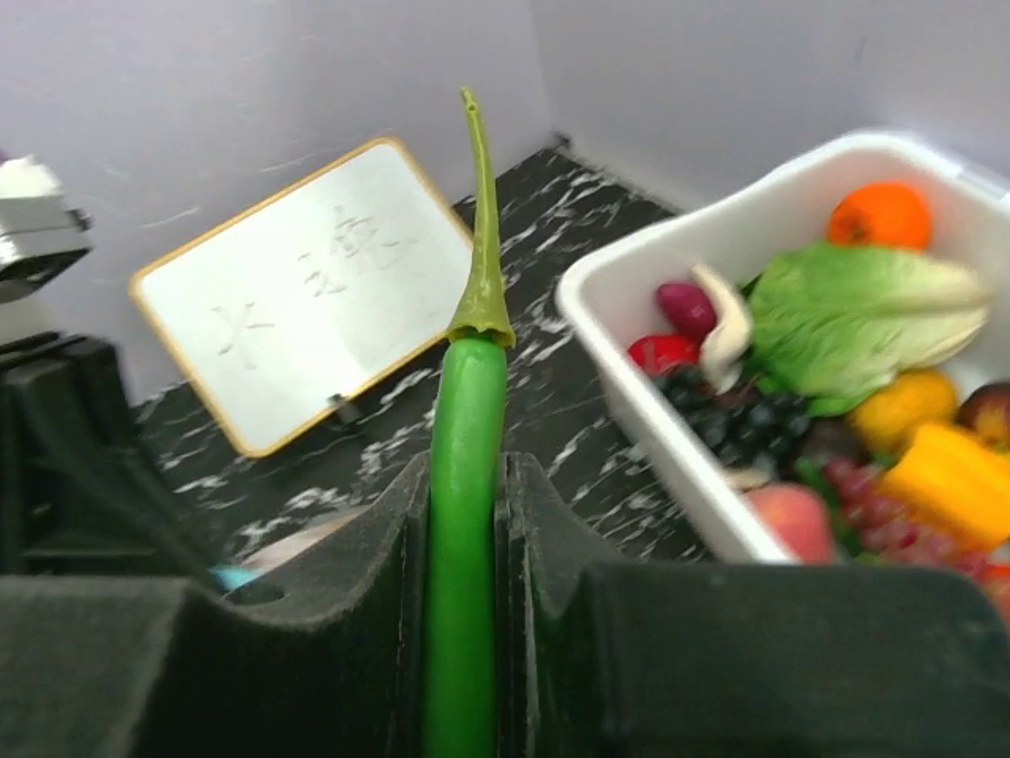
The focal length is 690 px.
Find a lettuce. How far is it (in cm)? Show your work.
Pixel: (867, 311)
Opposite edges: (760, 360), (949, 262)
Apparent size = √((949 − 760)² + (360 − 262)²) = 213 px
Physical size ≈ 15.3 cm
Depth = focal length × physical size ÷ apparent size = 690 × 15.3 ÷ 213 = 49.6 cm
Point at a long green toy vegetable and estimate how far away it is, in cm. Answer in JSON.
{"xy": [458, 635], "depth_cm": 10.2}
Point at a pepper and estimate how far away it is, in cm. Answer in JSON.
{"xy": [965, 490], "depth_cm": 43.1}
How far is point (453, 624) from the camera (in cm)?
10.3
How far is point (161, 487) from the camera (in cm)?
29.2
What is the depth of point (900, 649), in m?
0.03
